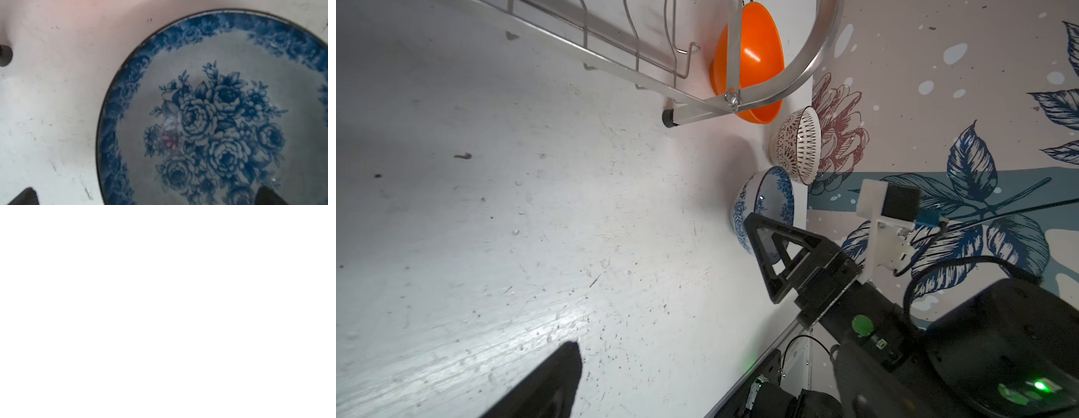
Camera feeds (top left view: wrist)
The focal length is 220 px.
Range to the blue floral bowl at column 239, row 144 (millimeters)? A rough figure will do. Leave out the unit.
150
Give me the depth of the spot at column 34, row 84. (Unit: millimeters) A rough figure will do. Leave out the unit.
161
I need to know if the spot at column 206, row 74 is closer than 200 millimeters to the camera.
yes
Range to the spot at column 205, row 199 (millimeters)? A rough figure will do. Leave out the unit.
145
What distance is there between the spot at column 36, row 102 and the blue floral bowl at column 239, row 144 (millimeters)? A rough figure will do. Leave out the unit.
146
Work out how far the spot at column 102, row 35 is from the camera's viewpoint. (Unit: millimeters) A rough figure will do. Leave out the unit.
159
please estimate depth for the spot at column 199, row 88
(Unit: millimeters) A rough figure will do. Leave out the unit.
147
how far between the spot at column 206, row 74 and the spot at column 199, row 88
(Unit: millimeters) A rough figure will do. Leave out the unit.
10
